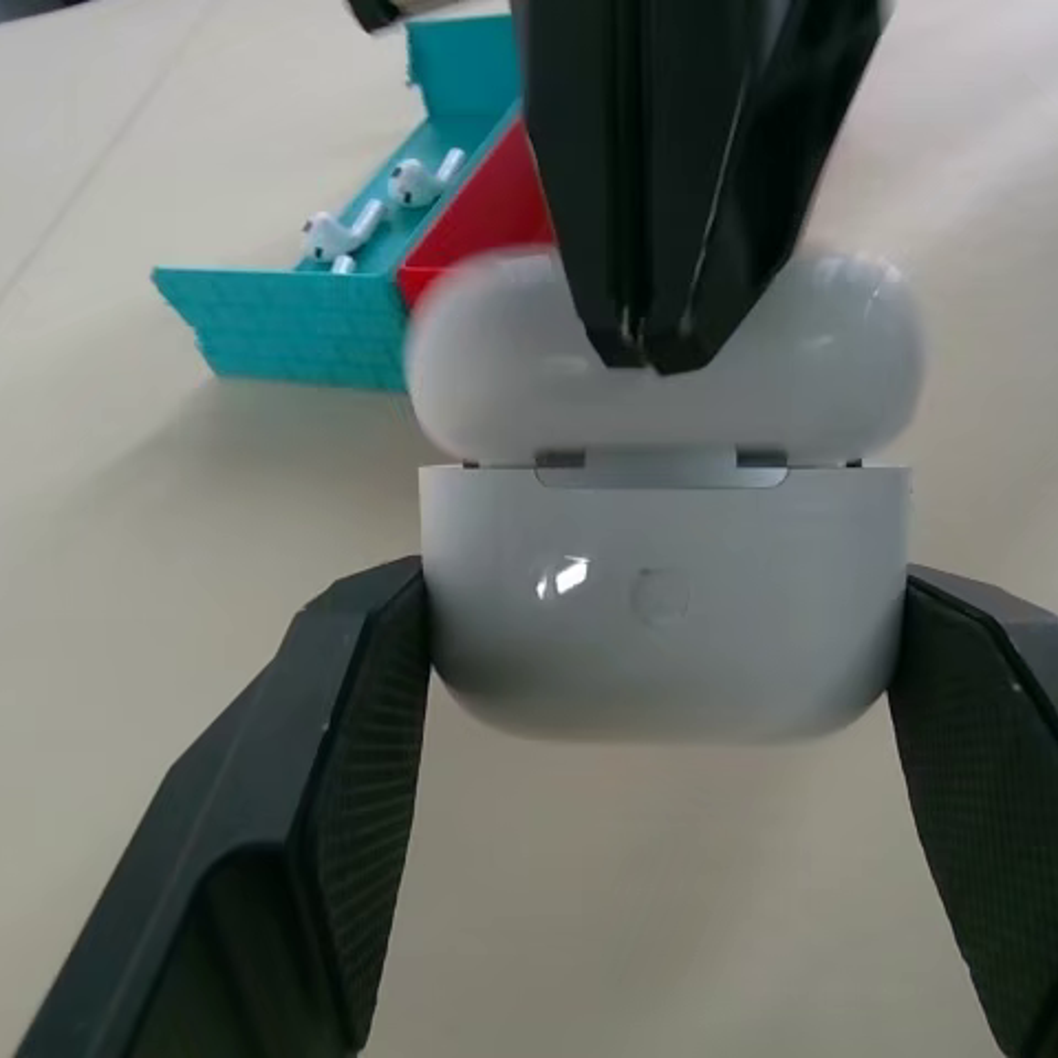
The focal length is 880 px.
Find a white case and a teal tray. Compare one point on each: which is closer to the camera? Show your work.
White case: pixel (662, 605), depth ~ 8.5 cm
Teal tray: pixel (347, 307), depth ~ 23.5 cm
Compare the depths: 8.5 < 23.5
Closer: white case
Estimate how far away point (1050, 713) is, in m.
0.066
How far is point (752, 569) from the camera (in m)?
0.085
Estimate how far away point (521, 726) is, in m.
0.092
